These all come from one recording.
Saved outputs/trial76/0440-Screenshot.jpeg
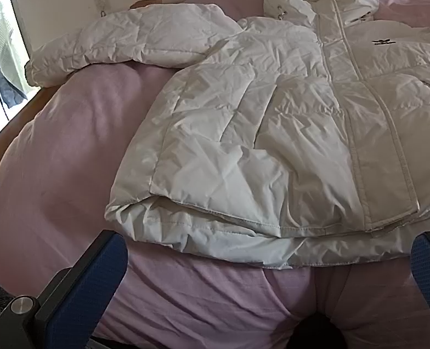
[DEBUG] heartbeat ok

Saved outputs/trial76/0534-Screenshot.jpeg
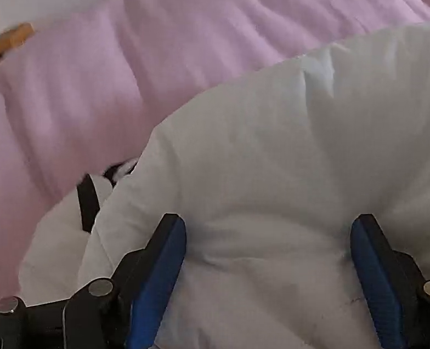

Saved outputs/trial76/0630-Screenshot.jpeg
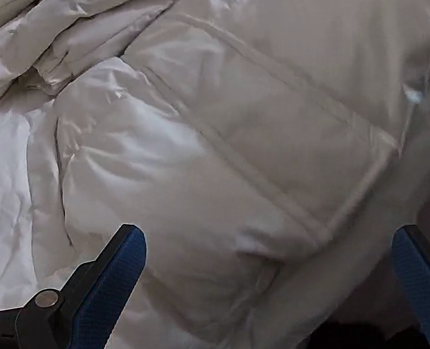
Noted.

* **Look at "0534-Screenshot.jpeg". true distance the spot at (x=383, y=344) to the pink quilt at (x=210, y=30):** 242 millimeters
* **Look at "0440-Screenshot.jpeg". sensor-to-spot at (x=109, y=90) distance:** 468 millimeters
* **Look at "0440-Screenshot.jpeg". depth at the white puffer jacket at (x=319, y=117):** 371 millimeters
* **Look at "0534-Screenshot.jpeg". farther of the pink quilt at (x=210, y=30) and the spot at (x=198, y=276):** The pink quilt at (x=210, y=30)
